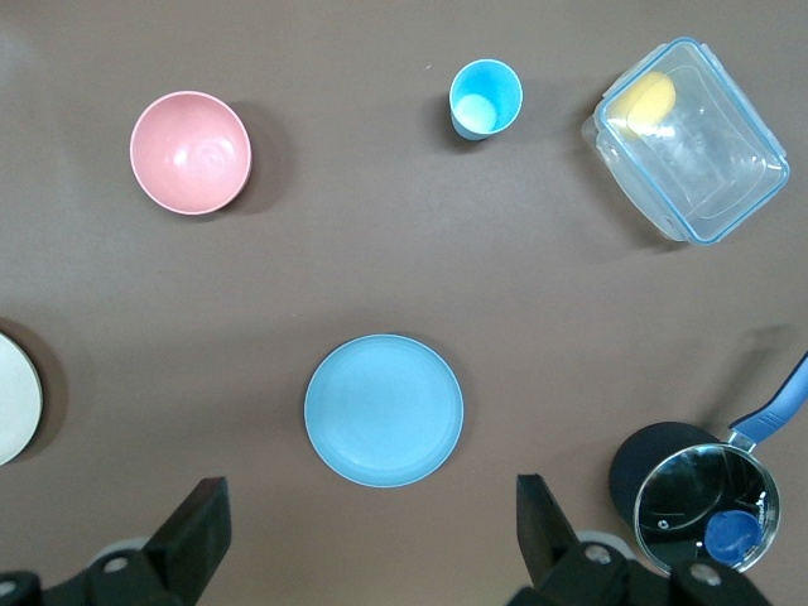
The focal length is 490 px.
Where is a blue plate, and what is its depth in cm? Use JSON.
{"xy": [383, 409], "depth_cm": 63.3}
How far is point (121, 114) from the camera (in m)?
0.591
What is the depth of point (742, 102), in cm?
53.9
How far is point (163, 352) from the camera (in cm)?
62.7
